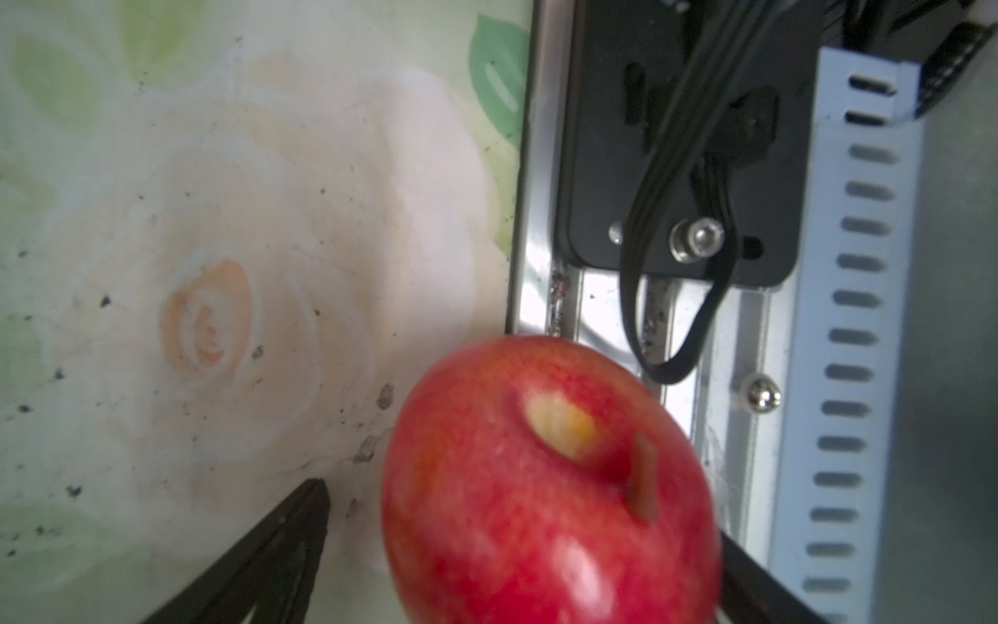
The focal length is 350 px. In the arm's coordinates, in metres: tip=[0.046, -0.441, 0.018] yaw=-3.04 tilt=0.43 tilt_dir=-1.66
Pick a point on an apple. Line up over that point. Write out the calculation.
Apple: at (549, 512)
Spot straight below the gripper: (486, 479)
Offset right in the picture ≈ 0.006 m
Offset up in the picture ≈ 0.021 m, ignoring height (the point only appears below the landing spot because of the viewpoint)
Picture right, in the arm's axes = (cos(yaw), sin(yaw)) = (cos(-3.04), sin(-3.04)) = (-0.995, -0.101)
Picture up, in the arm's axes = (-sin(yaw), cos(yaw)) = (0.101, -0.995)
Move = offset right × picture right + offset up × picture up = 0.006 × (-0.995, -0.101) + 0.021 × (0.101, -0.995) = (-0.004, -0.022) m
Goal = tip + move = (0.046, -0.441) + (-0.004, -0.022) = (0.042, -0.463) m
Distance to move = √((-0.004)² + (-0.022)²) = 0.022 m
Already lined up (within 0.02 m)? 0.022 ≥ 0.02, so no
